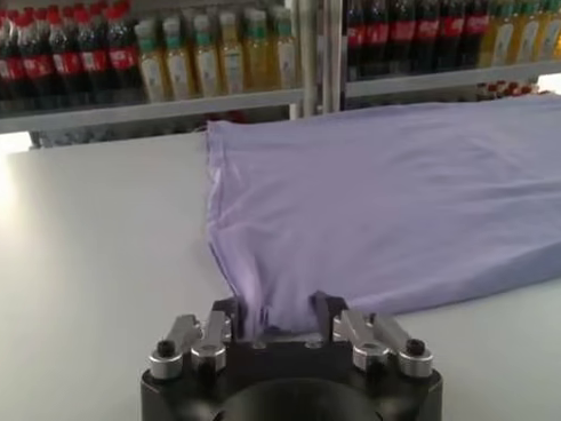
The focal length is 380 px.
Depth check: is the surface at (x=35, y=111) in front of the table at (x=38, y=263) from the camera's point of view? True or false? False.
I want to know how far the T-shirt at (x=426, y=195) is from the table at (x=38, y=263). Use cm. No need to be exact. Around 34cm, point to point.
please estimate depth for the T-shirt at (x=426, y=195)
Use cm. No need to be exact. 36cm from the camera.
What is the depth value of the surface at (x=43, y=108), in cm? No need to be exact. Roughly 97cm from the viewpoint.
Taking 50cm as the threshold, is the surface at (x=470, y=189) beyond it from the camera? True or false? False.
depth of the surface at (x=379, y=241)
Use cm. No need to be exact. The depth is 30cm.
